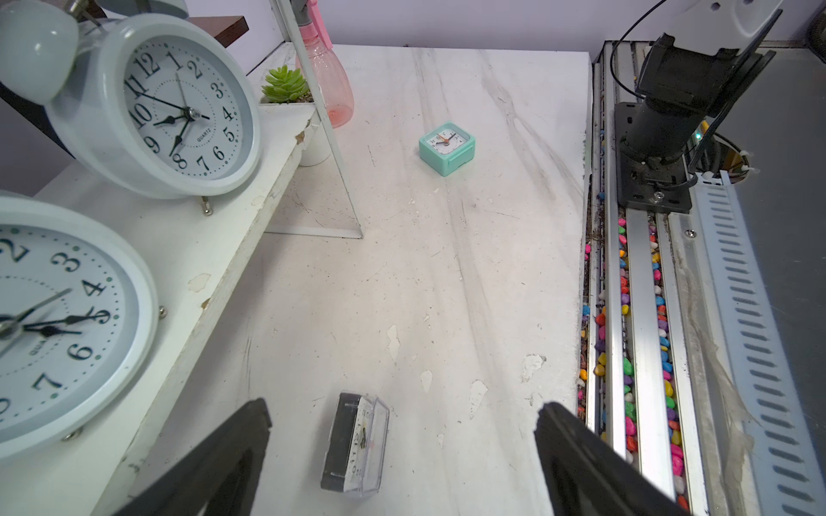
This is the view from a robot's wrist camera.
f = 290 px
A straight line from the pink spray bottle at (x=331, y=76) to the mint green square alarm clock at (x=445, y=145) would be 0.23 metres long.
The distance between the camera and the mint green square alarm clock comes out to 0.41 metres.
In reality, the mint green square alarm clock is 0.07 metres wide.
